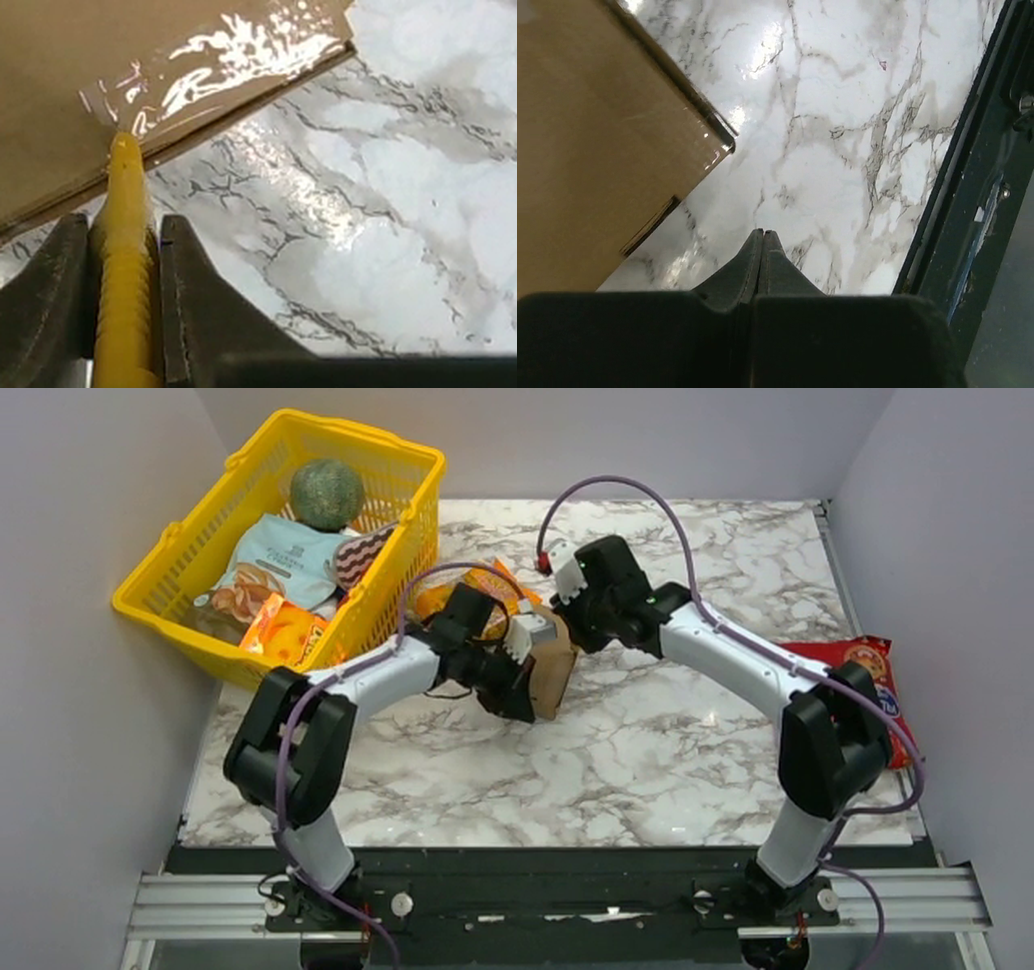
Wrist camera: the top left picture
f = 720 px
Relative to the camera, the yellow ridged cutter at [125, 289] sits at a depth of 11.0 cm.
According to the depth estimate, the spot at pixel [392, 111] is 28.1 cm from the camera.
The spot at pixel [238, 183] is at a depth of 27.1 cm.
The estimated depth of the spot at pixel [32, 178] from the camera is 19.7 cm.
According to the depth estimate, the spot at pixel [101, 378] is 9.2 cm from the camera.
